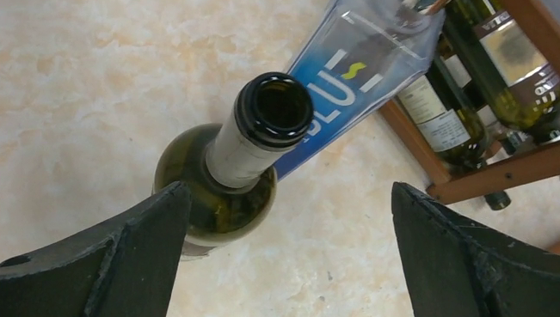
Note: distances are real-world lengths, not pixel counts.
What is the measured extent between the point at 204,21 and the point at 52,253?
0.442 m

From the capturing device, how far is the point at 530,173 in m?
0.379

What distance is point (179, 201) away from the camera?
0.444 ft

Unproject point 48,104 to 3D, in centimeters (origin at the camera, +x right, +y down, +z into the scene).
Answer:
(-23.6, -5.6, 38.0)

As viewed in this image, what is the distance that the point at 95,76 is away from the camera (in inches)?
15.94

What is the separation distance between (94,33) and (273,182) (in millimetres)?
323

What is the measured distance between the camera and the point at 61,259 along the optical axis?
7.6 cm

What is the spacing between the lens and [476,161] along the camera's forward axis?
1.626ft

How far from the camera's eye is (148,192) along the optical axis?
38.8 centimetres

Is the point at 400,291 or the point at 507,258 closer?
the point at 507,258

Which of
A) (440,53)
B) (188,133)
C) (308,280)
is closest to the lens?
(188,133)

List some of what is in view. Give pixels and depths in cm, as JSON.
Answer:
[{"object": "bottle", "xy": [254, 139], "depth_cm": 13.3}]

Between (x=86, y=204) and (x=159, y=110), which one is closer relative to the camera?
(x=86, y=204)

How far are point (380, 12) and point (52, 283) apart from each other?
17.7cm

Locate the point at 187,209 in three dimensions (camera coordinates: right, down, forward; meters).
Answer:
(-0.036, 0.020, 0.149)

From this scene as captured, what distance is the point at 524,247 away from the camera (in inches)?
3.23

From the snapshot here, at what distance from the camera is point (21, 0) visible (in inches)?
15.84

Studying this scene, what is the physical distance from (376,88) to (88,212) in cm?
30.0
